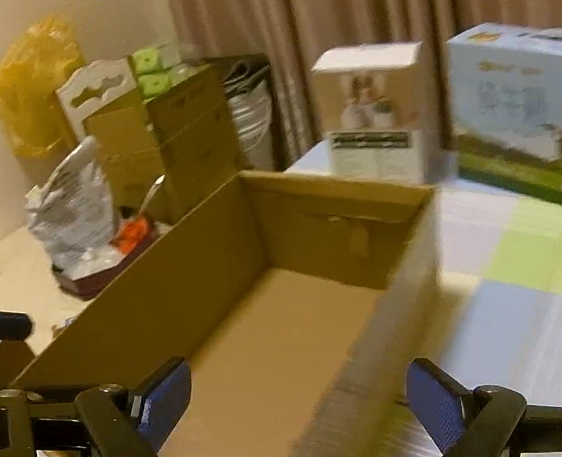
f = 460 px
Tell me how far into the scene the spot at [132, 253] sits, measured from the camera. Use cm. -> ~109.5 cm
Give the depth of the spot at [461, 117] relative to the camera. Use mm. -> ~570 mm
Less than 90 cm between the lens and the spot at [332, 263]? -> yep
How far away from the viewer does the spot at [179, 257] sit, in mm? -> ~428 mm
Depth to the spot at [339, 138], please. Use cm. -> ~62.0 cm
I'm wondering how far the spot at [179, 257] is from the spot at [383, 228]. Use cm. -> ~19.2 cm
